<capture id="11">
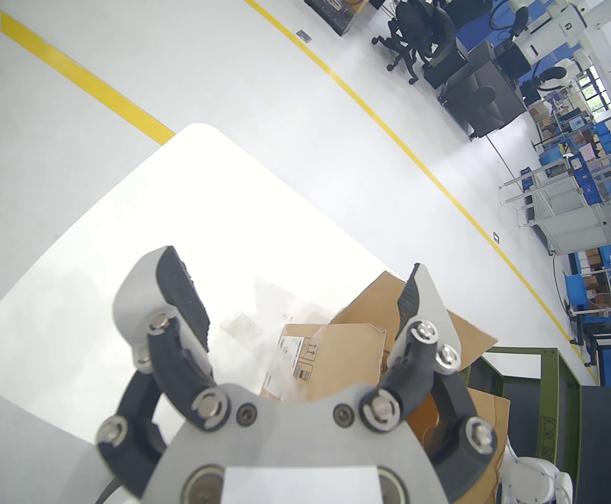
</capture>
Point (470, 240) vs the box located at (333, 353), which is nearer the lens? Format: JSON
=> {"estimate": "box located at (333, 353)"}
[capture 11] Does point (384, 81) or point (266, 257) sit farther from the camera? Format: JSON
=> {"estimate": "point (384, 81)"}
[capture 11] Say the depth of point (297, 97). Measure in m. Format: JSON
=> {"estimate_m": 1.56}
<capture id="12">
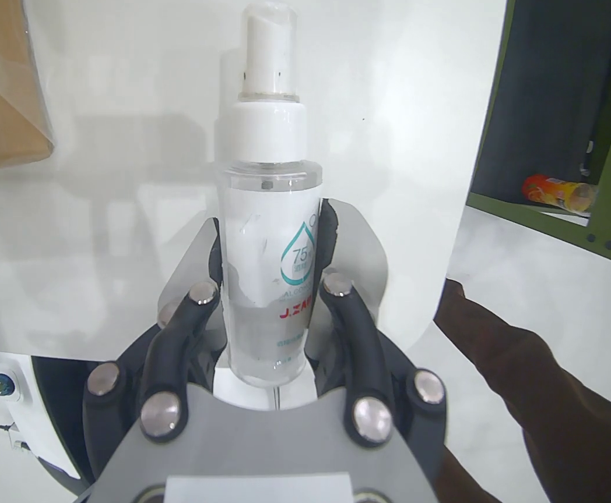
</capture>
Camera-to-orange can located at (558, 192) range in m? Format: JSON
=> {"estimate_m": 0.61}
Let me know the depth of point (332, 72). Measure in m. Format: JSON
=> {"estimate_m": 0.12}
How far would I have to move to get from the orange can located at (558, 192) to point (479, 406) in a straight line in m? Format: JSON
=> {"estimate_m": 0.91}
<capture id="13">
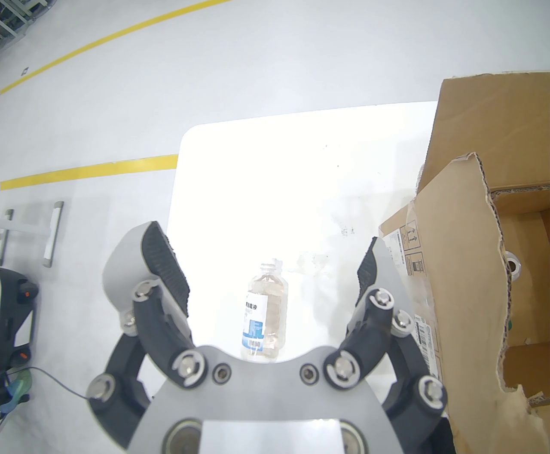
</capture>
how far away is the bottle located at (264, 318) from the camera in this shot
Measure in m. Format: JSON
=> {"estimate_m": 0.34}
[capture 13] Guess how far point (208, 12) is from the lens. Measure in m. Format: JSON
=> {"estimate_m": 1.51}
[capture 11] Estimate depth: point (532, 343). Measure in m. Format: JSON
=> {"estimate_m": 2.44}
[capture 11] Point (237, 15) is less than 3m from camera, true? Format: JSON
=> {"estimate": true}
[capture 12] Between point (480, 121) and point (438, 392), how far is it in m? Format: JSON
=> {"estimate_m": 0.12}
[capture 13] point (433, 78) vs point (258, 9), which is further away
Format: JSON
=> {"estimate": "point (258, 9)"}
